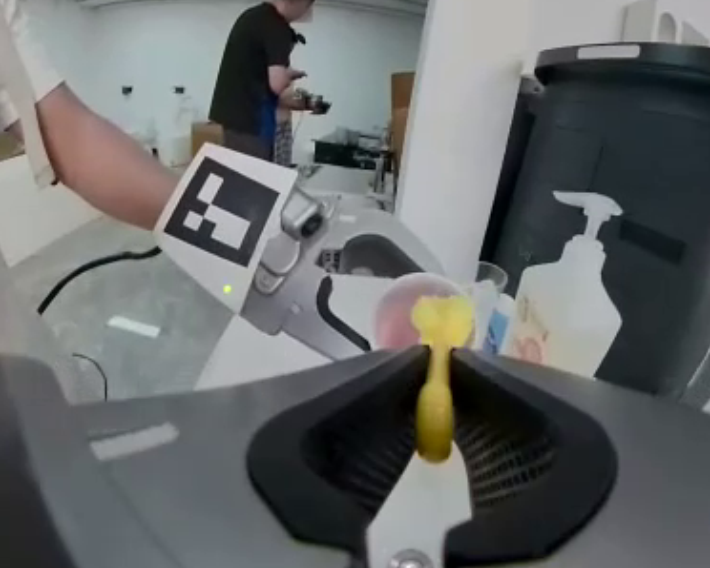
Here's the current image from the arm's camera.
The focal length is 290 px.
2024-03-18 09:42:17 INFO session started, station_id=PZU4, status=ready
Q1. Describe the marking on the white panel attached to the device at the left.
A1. A black square with a blocky white pattern

Q2. depth from camera for the surface at <413, 109>
(Unit: centimetres)
A2. 57.7 cm

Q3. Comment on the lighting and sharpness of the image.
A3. The scene is brightly lit, but the image is somewhat soft and blurry.

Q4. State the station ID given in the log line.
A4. PZU4

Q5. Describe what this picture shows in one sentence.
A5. A gripper with black, ribbed fingers holds a yellow object near a pink cup and a white pump bottle, with another gripper bearing a printed marker to the left and a person in dark clothes standing in the background.

